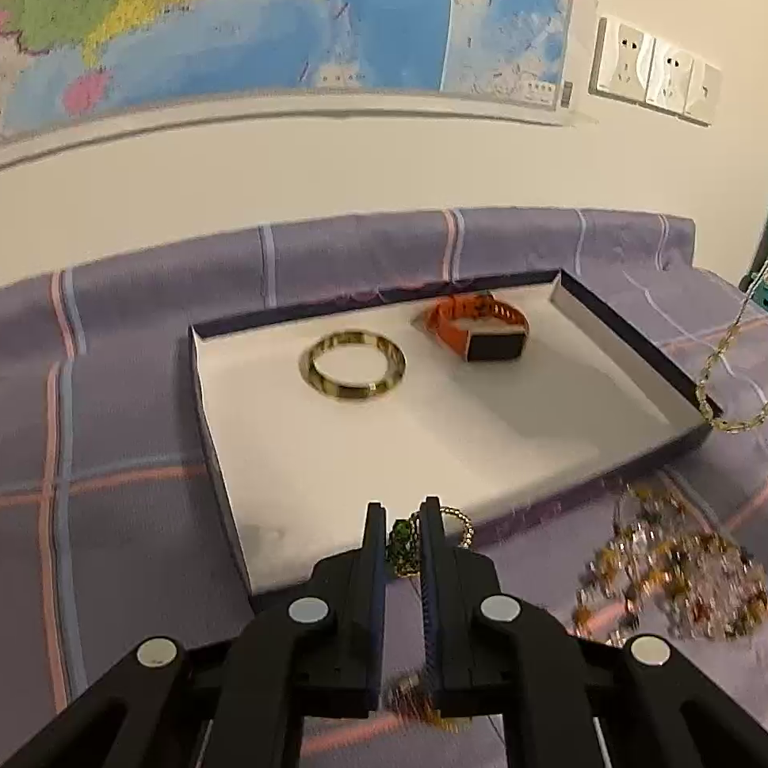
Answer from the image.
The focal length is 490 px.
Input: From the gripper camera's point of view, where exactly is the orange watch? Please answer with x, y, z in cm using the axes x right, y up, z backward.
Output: (5.0, 3.5, -31.7)
